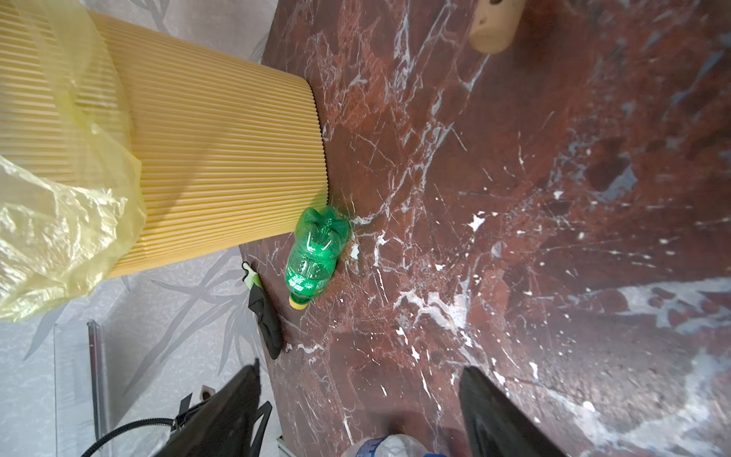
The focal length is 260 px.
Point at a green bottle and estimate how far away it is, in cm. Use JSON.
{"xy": [323, 229], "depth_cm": 29.1}
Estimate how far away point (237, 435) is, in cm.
7.9
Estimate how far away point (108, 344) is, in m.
0.615
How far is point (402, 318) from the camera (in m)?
0.266
